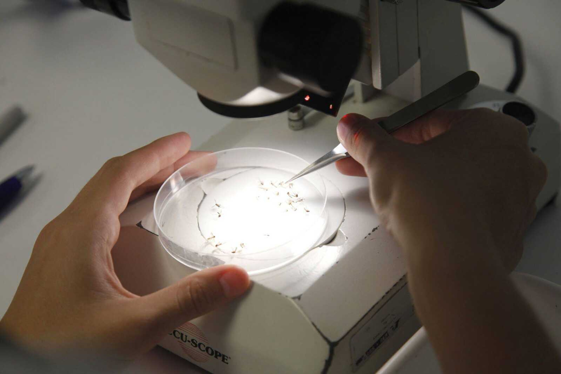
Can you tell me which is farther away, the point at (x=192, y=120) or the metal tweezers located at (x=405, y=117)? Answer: The point at (x=192, y=120) is the farther one.
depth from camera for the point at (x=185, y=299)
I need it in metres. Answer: I'd estimate 0.406 metres.
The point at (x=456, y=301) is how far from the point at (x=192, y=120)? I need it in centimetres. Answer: I get 31.9 centimetres.
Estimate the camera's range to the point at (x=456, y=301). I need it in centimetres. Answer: That's 36.3 centimetres.
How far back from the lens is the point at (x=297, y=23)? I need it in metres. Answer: Close to 0.360 metres.
